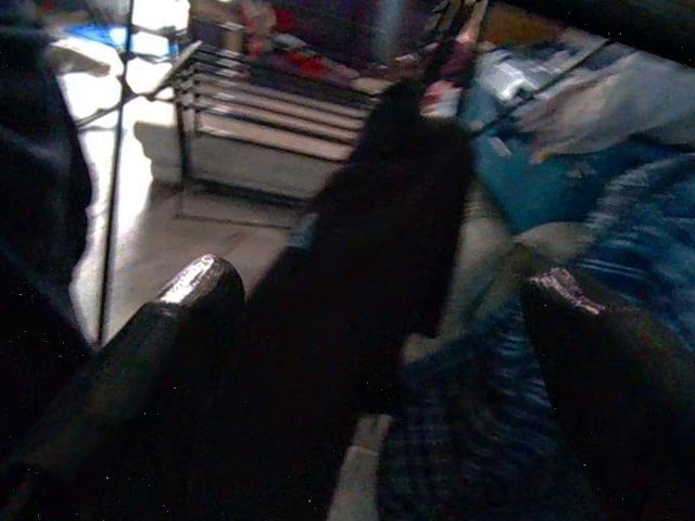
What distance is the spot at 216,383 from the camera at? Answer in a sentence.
The photo places the spot at 216,383 at a depth of 84 millimeters.
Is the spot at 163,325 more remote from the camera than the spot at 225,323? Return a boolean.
false
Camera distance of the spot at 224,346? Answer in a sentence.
In camera coordinates, the spot at 224,346 has a depth of 89 millimeters.
